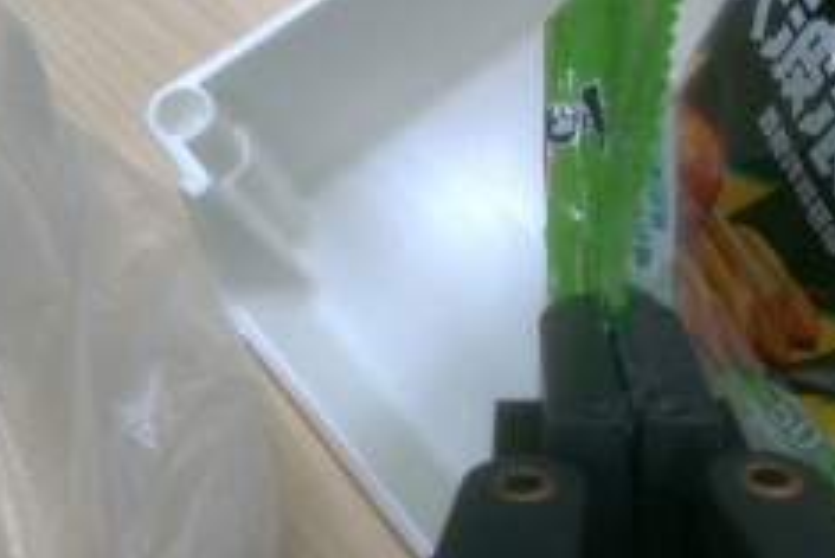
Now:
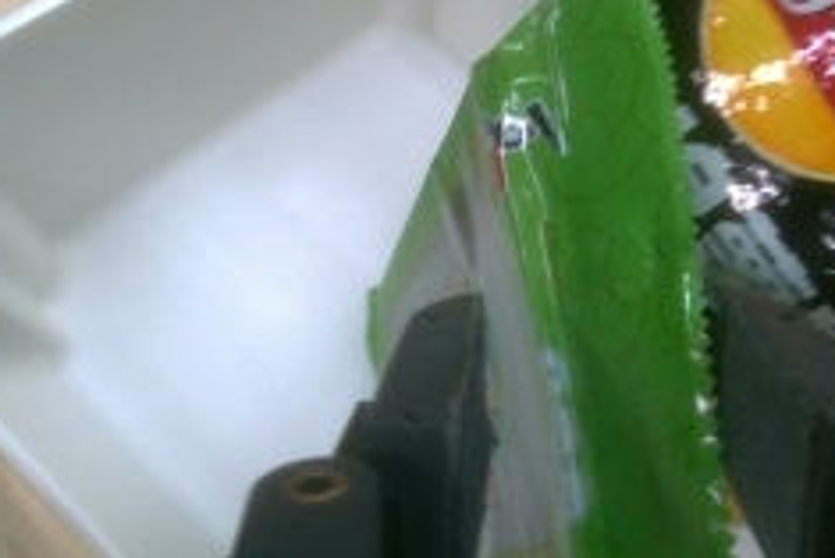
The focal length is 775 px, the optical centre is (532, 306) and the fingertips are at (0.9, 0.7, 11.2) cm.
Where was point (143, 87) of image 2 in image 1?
[379, 66]
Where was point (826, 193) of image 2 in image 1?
out of view
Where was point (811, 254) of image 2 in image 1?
out of view
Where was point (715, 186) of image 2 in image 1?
out of view
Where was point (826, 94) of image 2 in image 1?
out of view
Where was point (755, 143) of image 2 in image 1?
out of view
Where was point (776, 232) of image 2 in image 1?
out of view
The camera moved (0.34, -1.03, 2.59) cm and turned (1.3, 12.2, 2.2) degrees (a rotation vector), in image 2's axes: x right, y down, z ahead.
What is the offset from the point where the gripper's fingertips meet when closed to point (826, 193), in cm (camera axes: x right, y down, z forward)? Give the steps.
In image 1: out of view, so can't triangulate
Depth ≈ 12.8 cm
Right of the camera = (x - centre x) · depth / focal length = (826 - 532) · 12.8 / 775 = 4.9 cm
Down from the camera = (y - centre y) · depth / focal length = (193 - 306) · 12.8 / 775 = -1.9 cm
From the fingertips = (right, down, depth) - fingertips = (4.9, -1.9, 12.8) - (0.9, 0.7, 11.2) = (4.0, -2.6, 1.6) cm
Between the fingers? no
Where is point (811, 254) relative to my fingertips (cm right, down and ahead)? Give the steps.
In image 1: out of view, so can't triangulate
Depth ≈ 12.9 cm
Right of the camera = (x - centre x) · depth / focal length = (811 - 532) · 12.9 / 775 = 4.6 cm
Down from the camera = (y - centre y) · depth / focal length = (254 - 306) · 12.9 / 775 = -0.9 cm
From the fingertips = (right, down, depth) - fingertips = (4.6, -0.9, 12.9) - (0.9, 0.7, 11.2) = (3.7, -1.6, 1.7) cm
Between the fingers? no
